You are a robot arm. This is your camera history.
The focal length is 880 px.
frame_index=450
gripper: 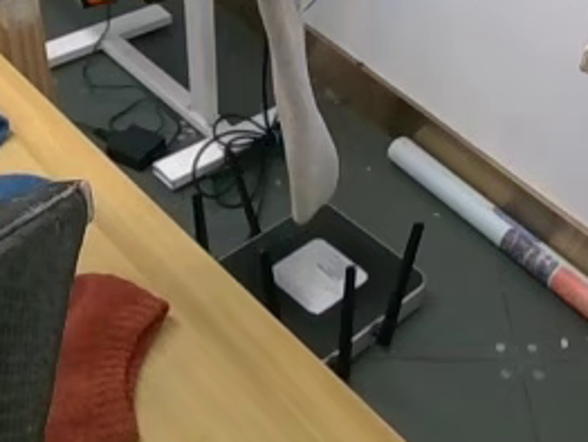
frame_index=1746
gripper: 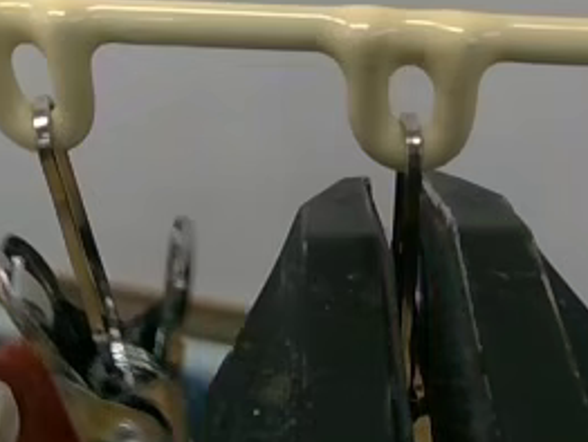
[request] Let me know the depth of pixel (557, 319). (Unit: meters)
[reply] 0.072
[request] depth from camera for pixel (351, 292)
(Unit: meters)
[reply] 0.075
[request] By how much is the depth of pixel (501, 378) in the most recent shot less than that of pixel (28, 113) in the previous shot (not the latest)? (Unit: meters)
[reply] 0.479
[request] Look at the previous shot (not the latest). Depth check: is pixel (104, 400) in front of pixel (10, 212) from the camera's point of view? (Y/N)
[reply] N.
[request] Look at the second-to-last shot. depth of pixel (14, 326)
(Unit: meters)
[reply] 0.082
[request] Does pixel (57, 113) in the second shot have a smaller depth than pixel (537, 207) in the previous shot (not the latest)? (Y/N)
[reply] Y.
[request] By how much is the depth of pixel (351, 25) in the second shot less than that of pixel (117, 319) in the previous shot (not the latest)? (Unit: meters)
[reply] 0.316
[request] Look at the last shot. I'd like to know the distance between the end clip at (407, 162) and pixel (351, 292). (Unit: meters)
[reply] 0.030
